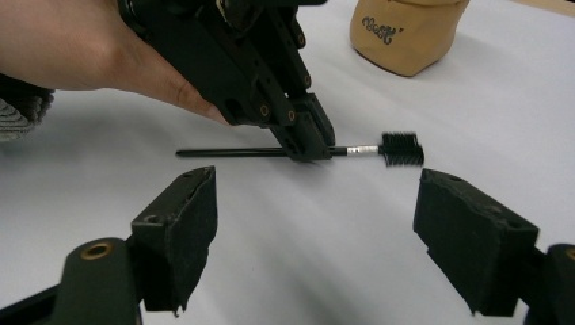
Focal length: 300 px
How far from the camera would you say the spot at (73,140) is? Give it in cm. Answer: approximately 22.0 cm
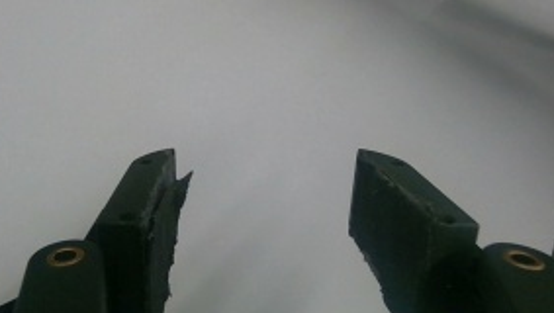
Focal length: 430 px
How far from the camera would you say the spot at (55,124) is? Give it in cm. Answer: approximately 20.0 cm
